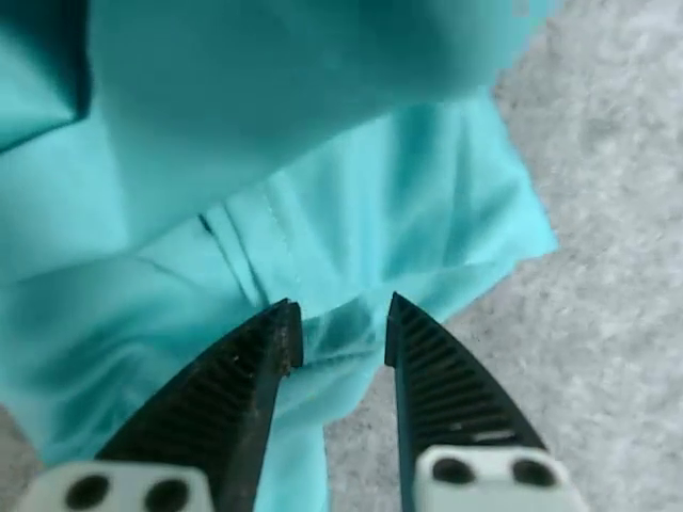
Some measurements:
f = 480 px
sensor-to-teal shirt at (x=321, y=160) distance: 12.9 cm
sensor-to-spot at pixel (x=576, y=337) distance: 15.7 cm
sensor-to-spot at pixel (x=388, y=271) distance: 14.2 cm
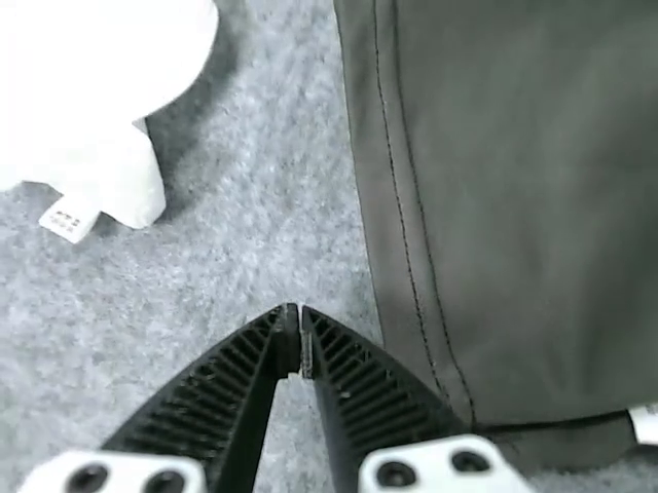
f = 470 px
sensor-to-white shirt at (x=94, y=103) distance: 15.0 cm
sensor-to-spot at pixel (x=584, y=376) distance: 13.5 cm
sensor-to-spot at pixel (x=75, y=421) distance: 15.4 cm
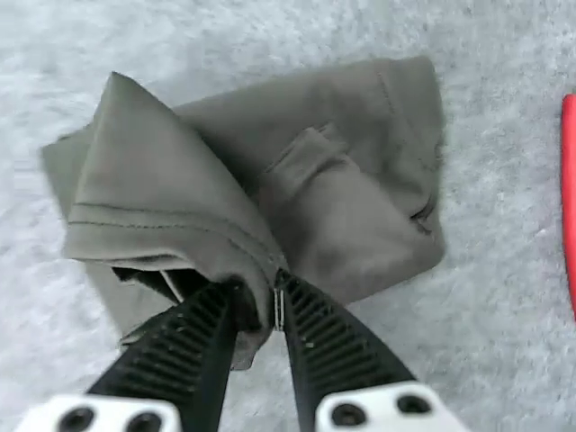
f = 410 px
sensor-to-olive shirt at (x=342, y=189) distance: 20.8 cm
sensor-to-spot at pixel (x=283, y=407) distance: 24.5 cm
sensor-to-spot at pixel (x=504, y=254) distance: 23.7 cm
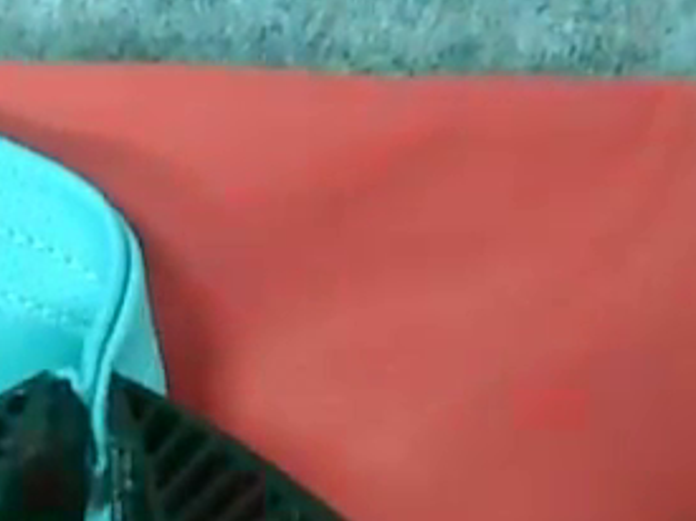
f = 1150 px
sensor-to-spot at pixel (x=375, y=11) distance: 15.7 cm
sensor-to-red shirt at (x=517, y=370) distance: 15.2 cm
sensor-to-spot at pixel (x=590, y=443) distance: 15.5 cm
